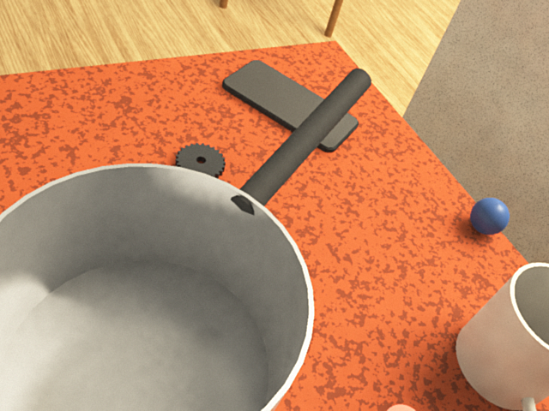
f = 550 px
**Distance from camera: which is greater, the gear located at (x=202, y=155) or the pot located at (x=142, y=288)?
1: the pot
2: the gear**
2

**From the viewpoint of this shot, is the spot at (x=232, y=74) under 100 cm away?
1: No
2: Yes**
2

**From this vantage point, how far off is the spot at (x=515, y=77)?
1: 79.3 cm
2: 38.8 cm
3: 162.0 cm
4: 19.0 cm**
1

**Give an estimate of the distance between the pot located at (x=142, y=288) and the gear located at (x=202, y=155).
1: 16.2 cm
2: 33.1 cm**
1

